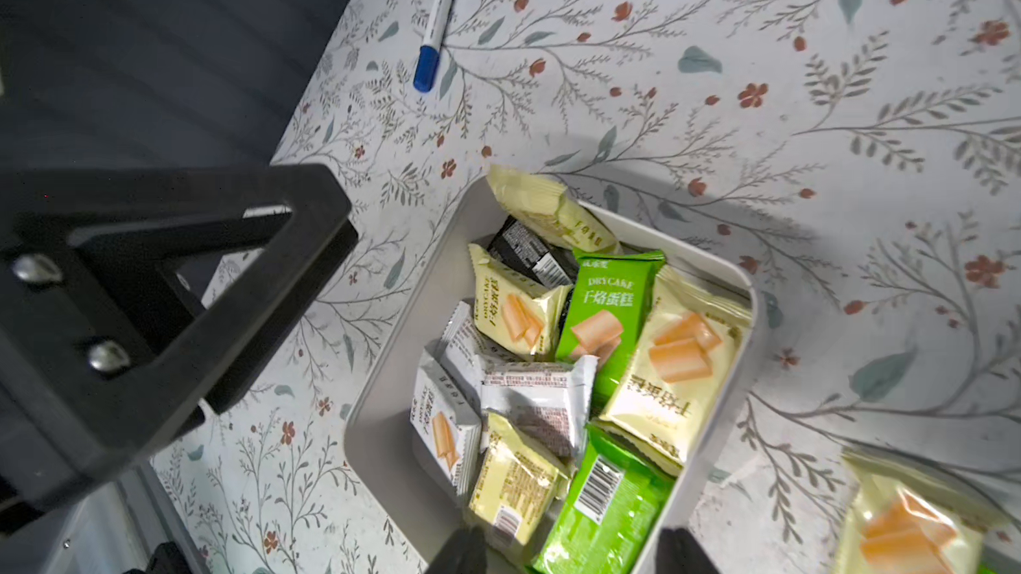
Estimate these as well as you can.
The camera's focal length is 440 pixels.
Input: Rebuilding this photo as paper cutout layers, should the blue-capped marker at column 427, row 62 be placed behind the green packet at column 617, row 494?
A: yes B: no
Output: A
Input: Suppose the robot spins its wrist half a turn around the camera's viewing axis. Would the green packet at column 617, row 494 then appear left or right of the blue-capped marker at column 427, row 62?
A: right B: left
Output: B
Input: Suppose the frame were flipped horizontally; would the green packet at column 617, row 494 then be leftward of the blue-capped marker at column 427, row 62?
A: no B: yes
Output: B
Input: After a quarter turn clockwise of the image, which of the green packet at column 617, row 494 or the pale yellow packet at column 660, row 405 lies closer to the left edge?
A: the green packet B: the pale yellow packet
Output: A
